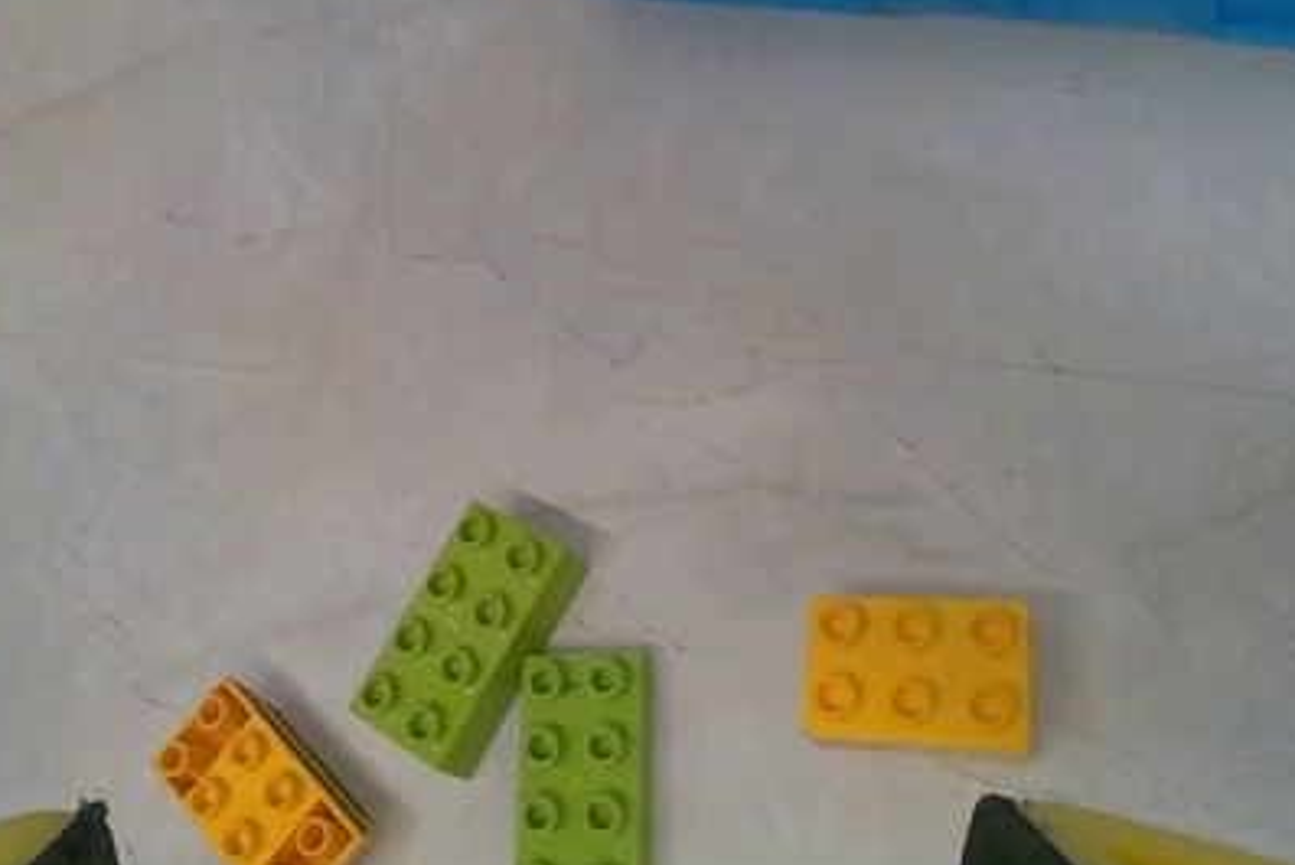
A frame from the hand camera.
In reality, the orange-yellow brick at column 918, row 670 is 0.03 metres wide.
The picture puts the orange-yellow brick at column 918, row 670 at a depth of 0.28 metres.
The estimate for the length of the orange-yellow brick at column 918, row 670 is 0.05 metres.
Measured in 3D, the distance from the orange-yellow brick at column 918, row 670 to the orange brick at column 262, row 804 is 0.16 metres.
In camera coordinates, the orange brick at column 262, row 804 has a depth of 0.32 metres.
